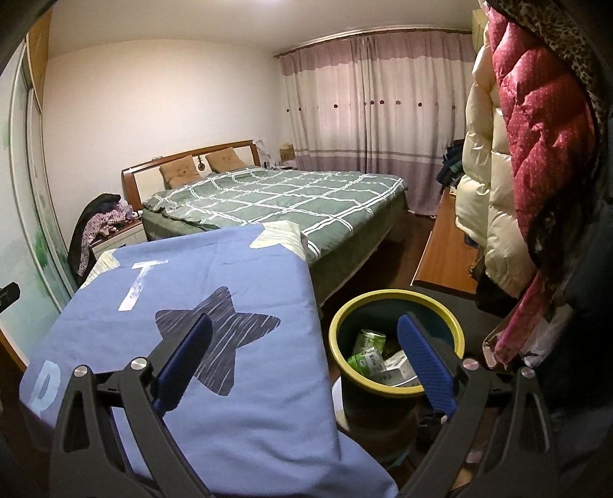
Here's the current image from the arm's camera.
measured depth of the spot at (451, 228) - 1.01 m
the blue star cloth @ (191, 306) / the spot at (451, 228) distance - 1.15 m
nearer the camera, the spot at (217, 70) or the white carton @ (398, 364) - the white carton @ (398, 364)
